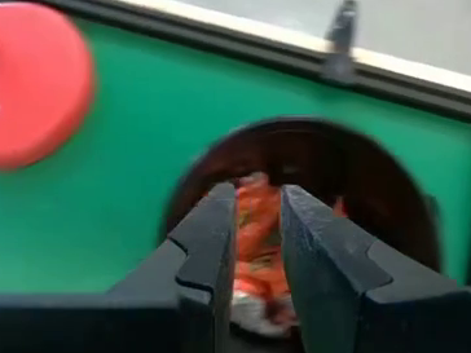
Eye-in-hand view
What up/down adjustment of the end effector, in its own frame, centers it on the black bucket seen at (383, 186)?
The gripper's vertical error to the black bucket seen at (383, 186), expressed in its own frame, is 0.058 m down.
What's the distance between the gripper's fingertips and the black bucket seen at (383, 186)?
The gap from the gripper tips to the black bucket seen at (383, 186) is around 0.161 m.
